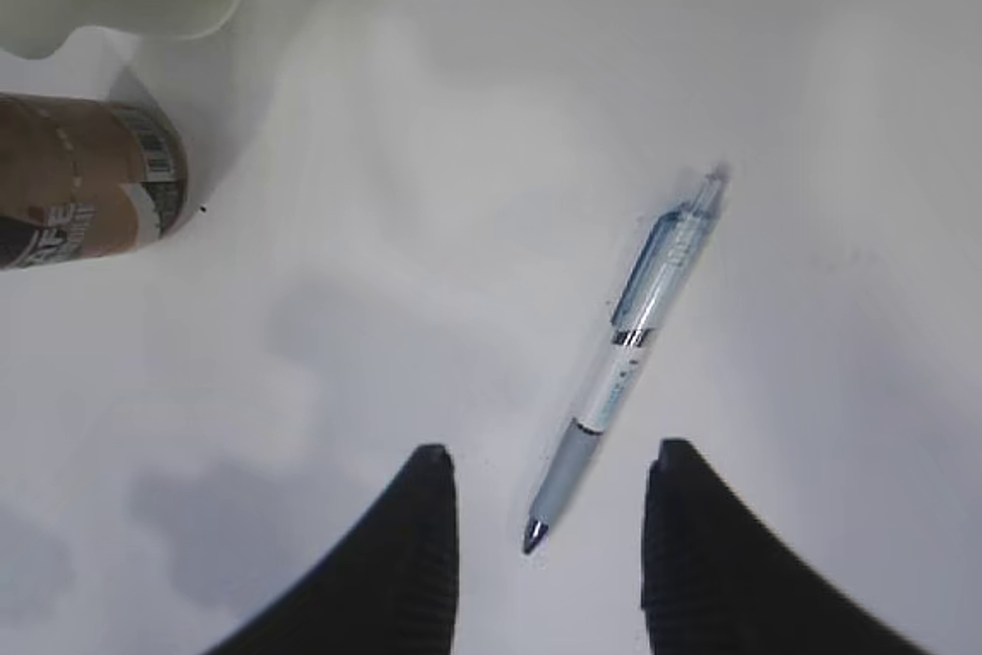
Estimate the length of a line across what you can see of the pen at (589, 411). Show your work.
Real size ~ 14.7 cm
Opposite edges: (523, 546), (709, 173)
Apparent size = sqrt((709 - 523)**2 + (546 - 173)**2) = 417 px
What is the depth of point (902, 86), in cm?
25.1
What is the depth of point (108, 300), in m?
0.355
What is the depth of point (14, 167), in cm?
26.3
